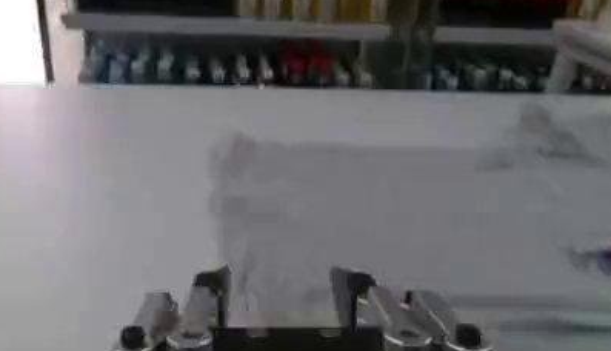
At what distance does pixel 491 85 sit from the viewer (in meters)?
1.58

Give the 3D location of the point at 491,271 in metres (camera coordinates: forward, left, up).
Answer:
(0.367, -0.127, -0.066)

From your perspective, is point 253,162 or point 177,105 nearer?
point 253,162

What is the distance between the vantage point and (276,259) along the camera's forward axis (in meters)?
0.35

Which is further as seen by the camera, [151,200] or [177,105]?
[177,105]

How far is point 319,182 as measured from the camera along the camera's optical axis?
460mm

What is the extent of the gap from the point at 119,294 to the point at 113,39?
141.2cm

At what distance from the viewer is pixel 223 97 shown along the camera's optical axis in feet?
2.05

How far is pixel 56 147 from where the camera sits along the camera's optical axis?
1.540 ft

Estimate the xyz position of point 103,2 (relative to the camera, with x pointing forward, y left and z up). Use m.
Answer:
(1.284, 0.537, 0.460)

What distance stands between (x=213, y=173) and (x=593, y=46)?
110.7cm

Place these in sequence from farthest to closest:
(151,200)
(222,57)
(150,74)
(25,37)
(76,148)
(25,37) → (222,57) → (150,74) → (76,148) → (151,200)

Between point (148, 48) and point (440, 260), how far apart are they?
1.38 metres

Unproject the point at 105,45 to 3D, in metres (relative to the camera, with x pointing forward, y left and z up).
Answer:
(1.529, 0.632, 0.409)

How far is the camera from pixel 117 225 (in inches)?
14.62

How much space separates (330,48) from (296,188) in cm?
125.5

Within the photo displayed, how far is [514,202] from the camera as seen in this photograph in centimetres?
46.2

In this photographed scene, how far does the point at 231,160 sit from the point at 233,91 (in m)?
0.20

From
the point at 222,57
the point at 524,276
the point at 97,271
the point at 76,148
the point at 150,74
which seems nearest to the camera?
the point at 97,271

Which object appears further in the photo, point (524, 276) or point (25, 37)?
point (25, 37)

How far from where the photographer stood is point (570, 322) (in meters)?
0.32

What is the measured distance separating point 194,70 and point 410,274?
47.01 inches

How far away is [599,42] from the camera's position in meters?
1.20
